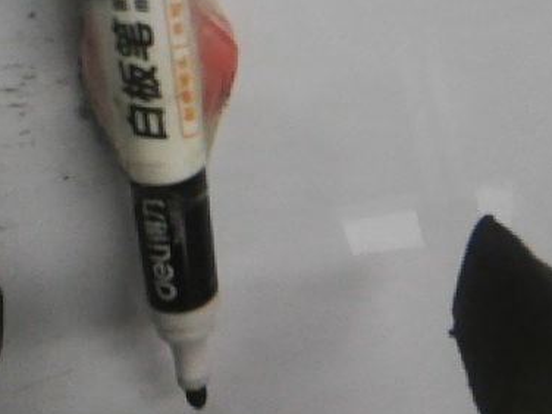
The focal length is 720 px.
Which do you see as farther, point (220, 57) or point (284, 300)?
point (284, 300)

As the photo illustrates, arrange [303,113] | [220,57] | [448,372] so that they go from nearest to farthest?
[220,57] < [303,113] < [448,372]

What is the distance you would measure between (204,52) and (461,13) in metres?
0.058

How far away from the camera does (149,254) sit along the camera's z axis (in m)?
0.133

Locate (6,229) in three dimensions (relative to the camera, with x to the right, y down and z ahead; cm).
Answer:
(-5.8, 0.5, 15.4)

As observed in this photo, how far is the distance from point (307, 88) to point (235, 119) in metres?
0.017

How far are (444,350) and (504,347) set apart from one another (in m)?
0.094

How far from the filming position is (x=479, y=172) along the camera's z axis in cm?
17.1

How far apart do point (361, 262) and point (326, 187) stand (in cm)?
2.3

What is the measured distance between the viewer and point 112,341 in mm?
175

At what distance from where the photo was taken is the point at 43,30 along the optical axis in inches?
5.25

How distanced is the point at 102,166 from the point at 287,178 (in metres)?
0.041

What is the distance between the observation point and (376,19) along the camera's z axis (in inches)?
5.75

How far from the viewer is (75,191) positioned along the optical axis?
0.152m

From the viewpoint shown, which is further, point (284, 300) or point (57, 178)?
point (284, 300)

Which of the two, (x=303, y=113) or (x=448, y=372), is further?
(x=448, y=372)

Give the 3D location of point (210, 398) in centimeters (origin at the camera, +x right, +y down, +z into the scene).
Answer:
(-1.7, 4.8, 19.1)

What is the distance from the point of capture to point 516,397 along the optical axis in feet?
0.340

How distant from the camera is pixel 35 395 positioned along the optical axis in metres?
0.179

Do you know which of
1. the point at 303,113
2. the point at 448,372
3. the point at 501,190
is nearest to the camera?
the point at 303,113

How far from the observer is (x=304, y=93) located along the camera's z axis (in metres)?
0.151

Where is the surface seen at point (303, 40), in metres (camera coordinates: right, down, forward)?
(0.006, -0.034, 0.145)

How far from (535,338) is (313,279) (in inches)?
3.26
